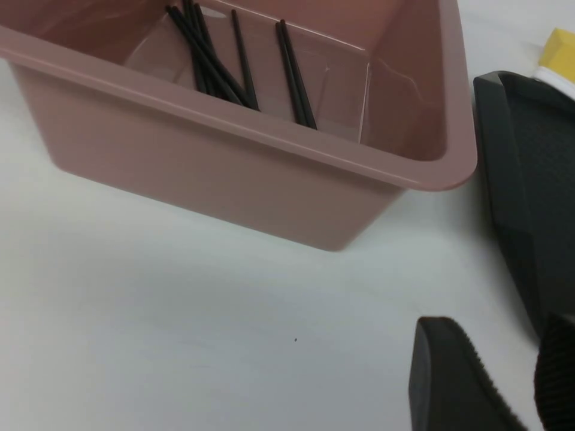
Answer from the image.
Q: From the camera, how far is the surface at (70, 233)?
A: Maybe 254 millimeters.
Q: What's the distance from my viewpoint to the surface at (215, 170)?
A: 246 millimeters, roughly.
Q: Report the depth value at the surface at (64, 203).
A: It's 265 millimeters away.
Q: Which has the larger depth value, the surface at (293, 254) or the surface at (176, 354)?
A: The surface at (293, 254).
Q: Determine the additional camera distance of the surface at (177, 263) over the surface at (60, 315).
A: 34 millimeters.
